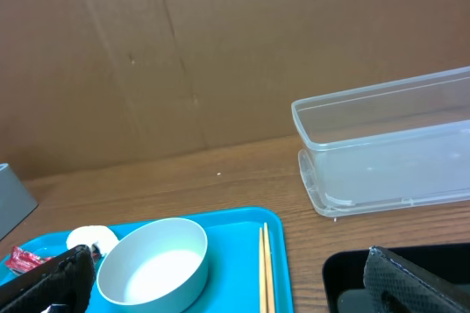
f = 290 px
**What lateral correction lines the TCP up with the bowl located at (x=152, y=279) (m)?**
About 0.091 meters left, I think.

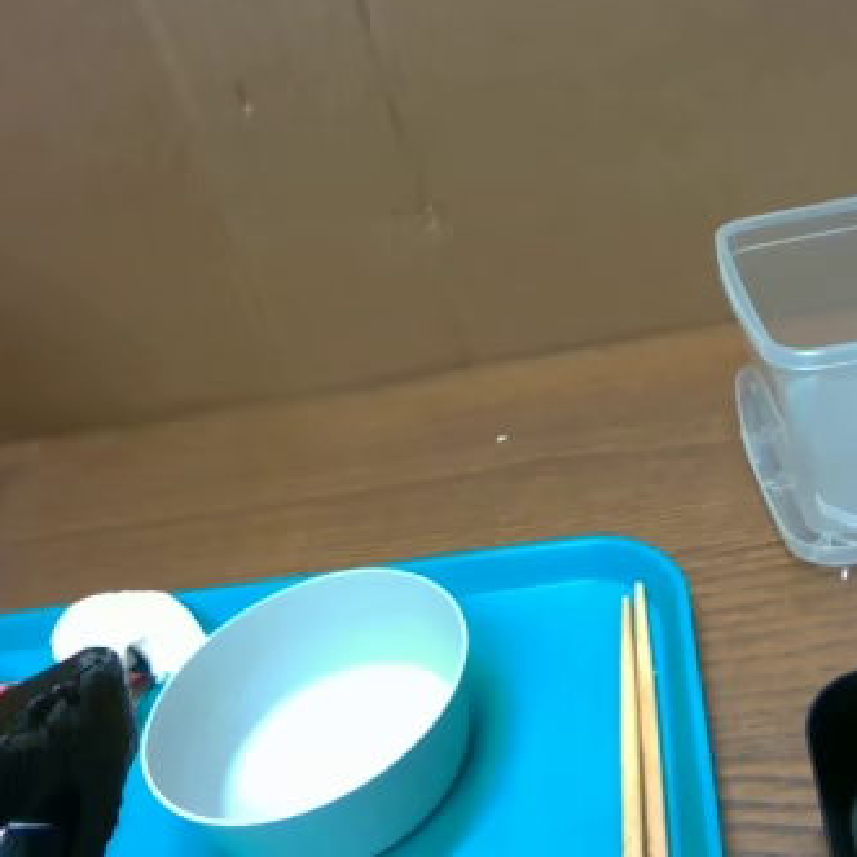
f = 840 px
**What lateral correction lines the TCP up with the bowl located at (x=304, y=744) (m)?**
About 0.091 meters left, I think.

